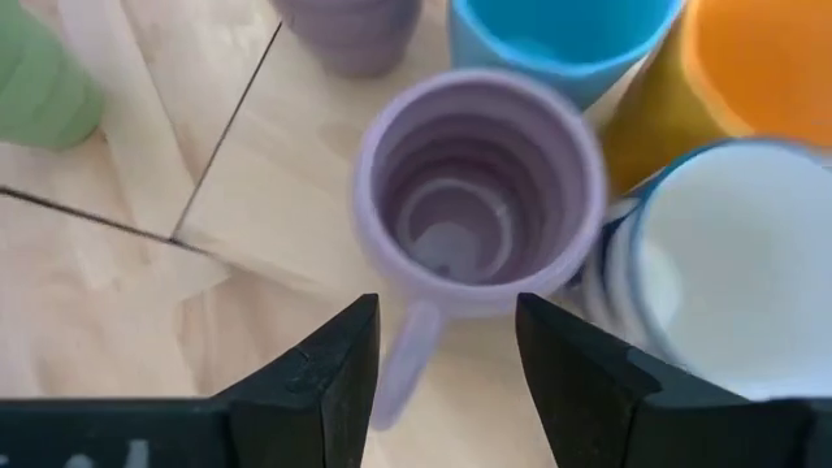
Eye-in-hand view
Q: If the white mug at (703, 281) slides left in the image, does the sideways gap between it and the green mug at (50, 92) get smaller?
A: yes
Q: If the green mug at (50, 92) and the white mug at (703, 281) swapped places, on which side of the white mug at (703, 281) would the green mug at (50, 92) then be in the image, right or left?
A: right
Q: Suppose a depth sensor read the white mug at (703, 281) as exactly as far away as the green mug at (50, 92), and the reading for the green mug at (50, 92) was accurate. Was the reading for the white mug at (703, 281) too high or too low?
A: too high
